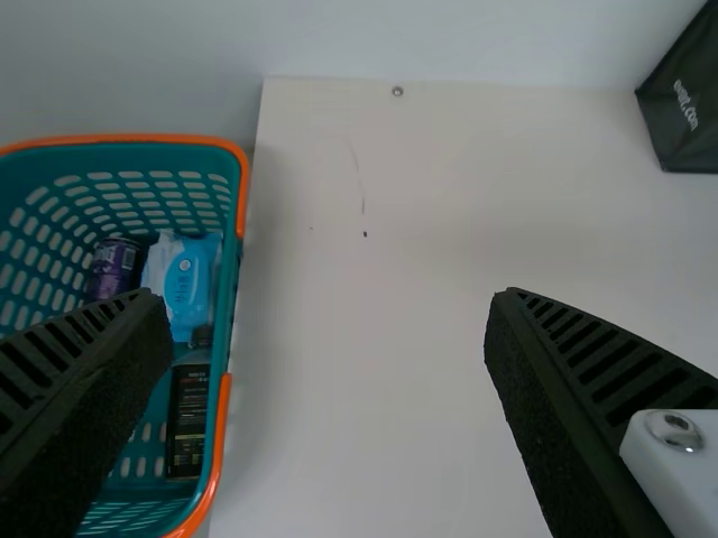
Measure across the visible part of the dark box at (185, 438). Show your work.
True span ≈ 11.4 cm
Edges: (183, 479), (190, 363)
Apparent span = √((190 - 183)² + (479 - 363)²) = 116 px
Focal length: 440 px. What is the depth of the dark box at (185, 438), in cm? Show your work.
Distance from the camera = focal length · true span / apparent span = 440 · 11.4 / 116 = 43.2 cm
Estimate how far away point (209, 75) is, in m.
0.549
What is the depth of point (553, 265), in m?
0.455
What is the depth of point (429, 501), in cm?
36.3
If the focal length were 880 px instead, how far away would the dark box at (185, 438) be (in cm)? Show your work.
Distance from the camera = focal length · true span / apparent span = 880 · 11.4 / 116 = 86.5 cm
